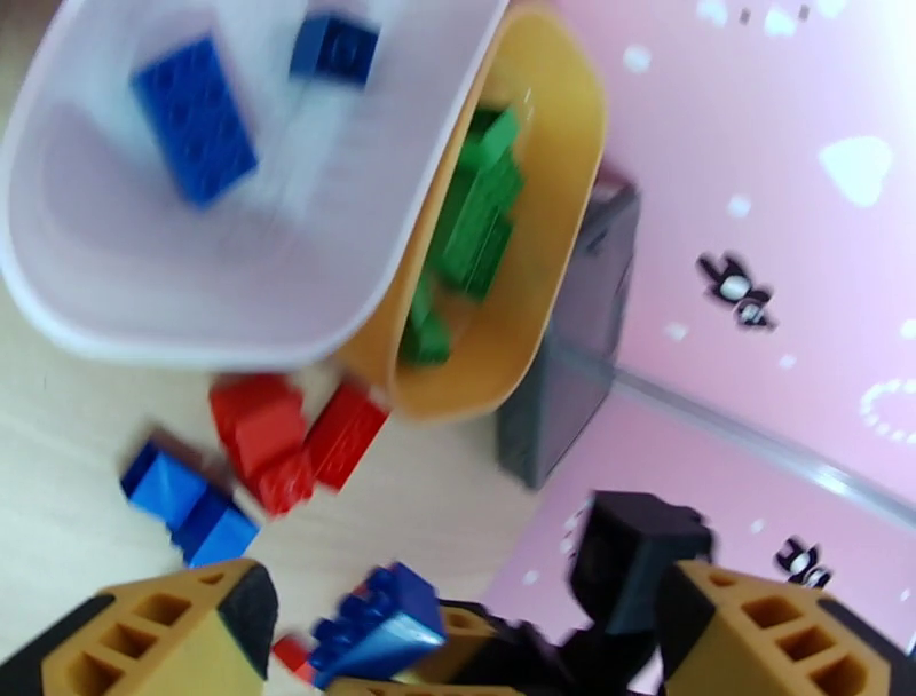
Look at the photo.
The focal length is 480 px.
Input: Ignoring left-right and up-down, how far ahead of the fingers along the tool axis is the glossy blue plastic brick near <182, 91>? (Unit: m) Tell me briefly.
Output: 0.098 m along the approach axis.
Input: Left or right of the claw is the yellow tray near <536, 71>? Tell me briefly.
Output: For the yellow tray near <536, 71>, it's right.
Input: Distance from the end of the fingers to the white tray near <262, 281>, please. (Unit: m) Tell me briefly.
Output: It's 0.168 m.
